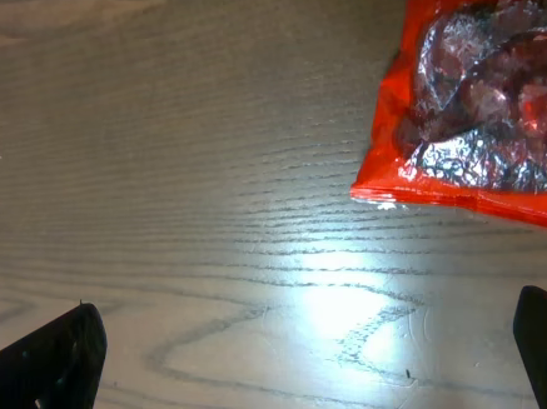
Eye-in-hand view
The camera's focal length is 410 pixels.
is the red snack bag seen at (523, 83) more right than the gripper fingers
yes
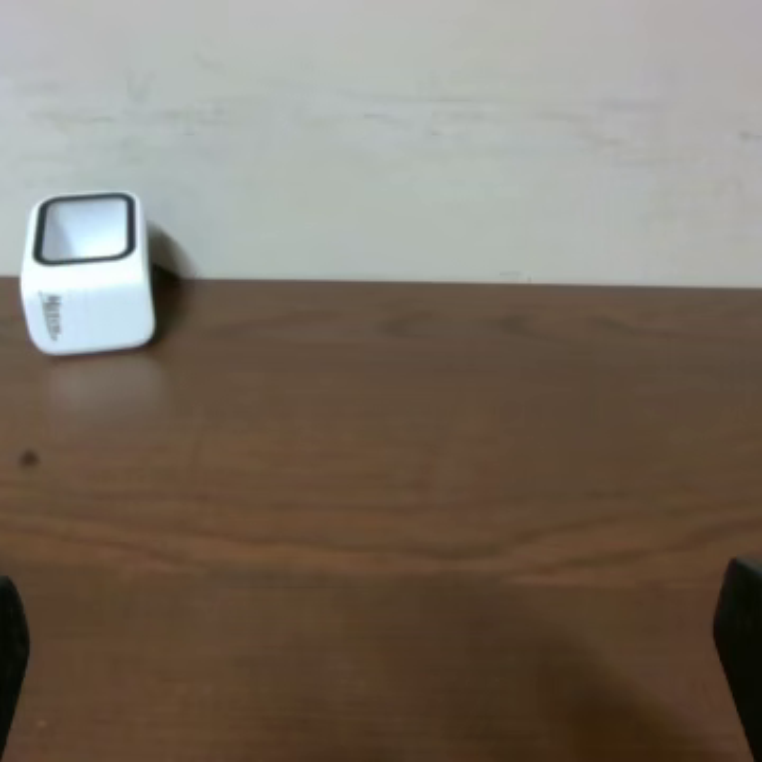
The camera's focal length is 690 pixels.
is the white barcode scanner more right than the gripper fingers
no
